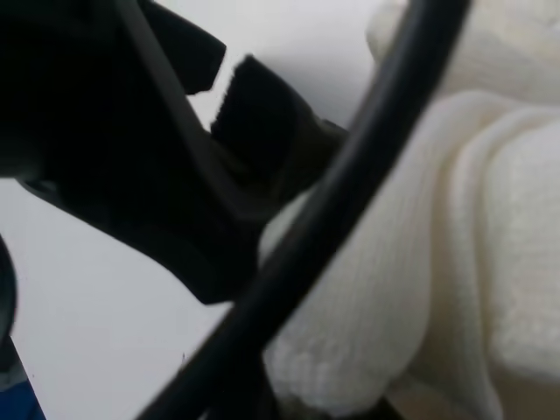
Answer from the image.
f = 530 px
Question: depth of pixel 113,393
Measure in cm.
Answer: 30

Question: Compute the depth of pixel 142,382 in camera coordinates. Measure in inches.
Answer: 11

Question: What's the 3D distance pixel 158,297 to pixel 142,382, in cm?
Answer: 5

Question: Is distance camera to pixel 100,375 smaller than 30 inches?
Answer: Yes.

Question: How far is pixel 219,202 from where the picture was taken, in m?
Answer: 0.10

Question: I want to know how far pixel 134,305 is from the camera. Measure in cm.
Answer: 28

